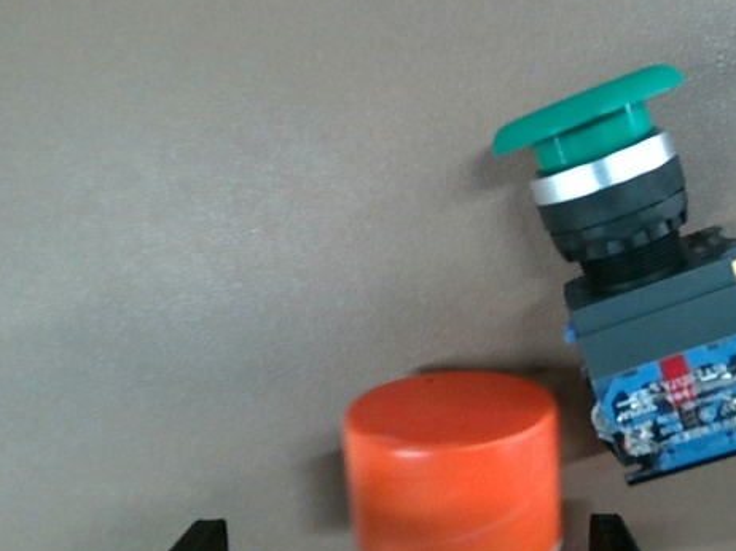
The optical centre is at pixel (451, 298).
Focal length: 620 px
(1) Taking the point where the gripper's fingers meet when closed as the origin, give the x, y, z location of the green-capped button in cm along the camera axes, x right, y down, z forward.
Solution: (3.9, -9.6, -4.8)
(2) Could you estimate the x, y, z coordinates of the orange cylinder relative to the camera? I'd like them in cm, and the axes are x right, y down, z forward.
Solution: (0.0, 2.8, 11.5)
